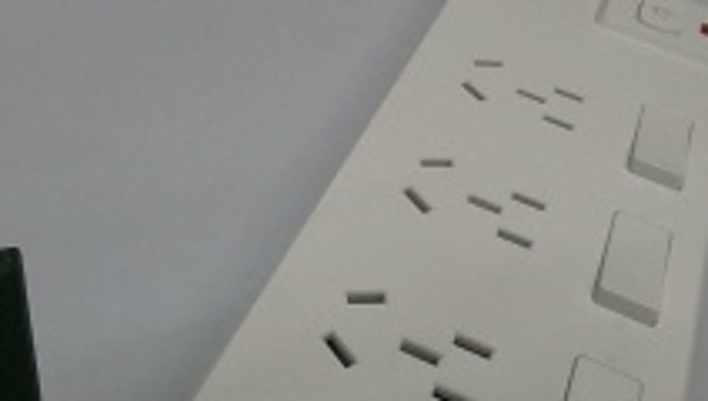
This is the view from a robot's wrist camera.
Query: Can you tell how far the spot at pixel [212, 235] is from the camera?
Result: 184 mm, roughly.
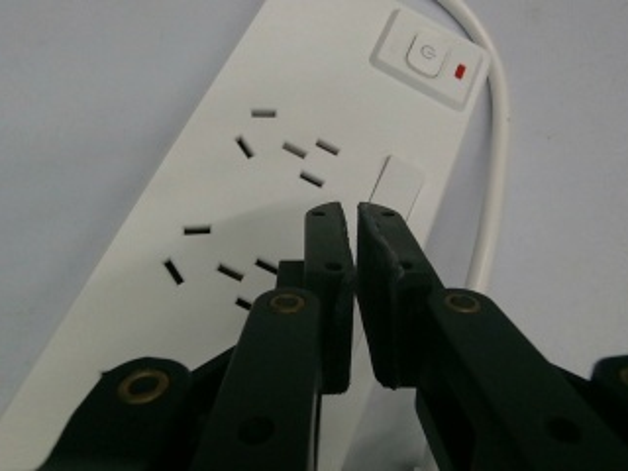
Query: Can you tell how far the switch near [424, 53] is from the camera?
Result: 154 mm, roughly.
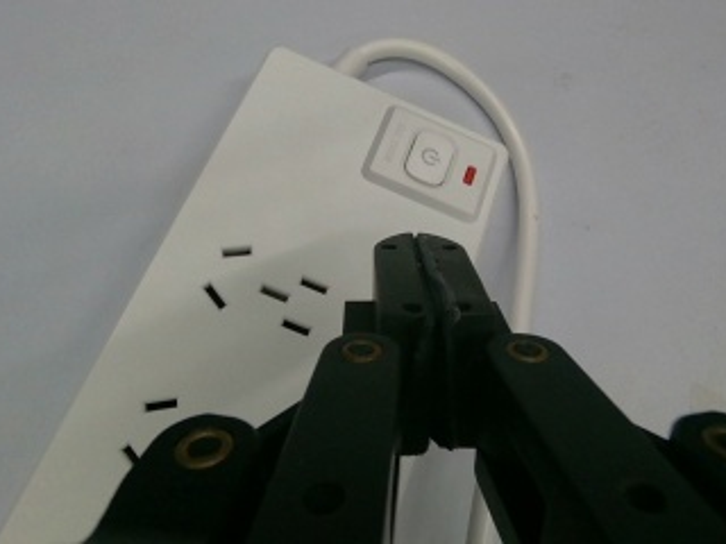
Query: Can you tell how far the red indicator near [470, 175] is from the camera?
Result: 156 mm, roughly.
